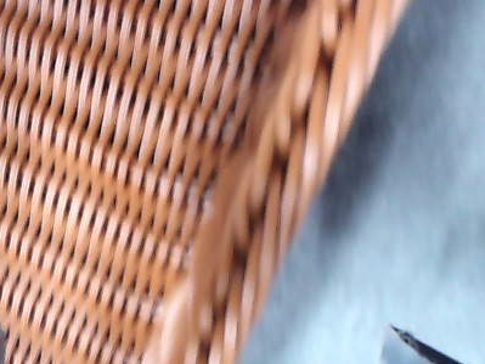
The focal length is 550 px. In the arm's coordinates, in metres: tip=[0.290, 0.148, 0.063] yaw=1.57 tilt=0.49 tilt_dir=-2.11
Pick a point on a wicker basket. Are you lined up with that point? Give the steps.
Wicker basket: pixel (72, 143)
Going straight down, the gripper lands at: (273, 290)
Offset right in the image ≈ -0.070 m
Offset up in the image ≈ 0.049 m
Image right, in the arm's axes = (cos(yaw), sin(yaw)) = (cos(1.57), sin(1.57)) = (0.001, 1.000)
Image up, in the arm's axes = (-sin(yaw), cos(yaw)) = (-1.000, 0.001)
Move = offset right × image right + offset up × image up = -0.070 × (0.001, 1.000) + 0.049 × (-1.000, 0.001) = (-0.049, -0.070) m
New position = tip + move = (0.290, 0.148) + (-0.049, -0.070) = (0.241, 0.078) m
Distance to move = √((-0.049)² + (-0.070)²) = 0.085 m
Lined up (within 0.02 m)? 0.085 ≥ 0.02, so no
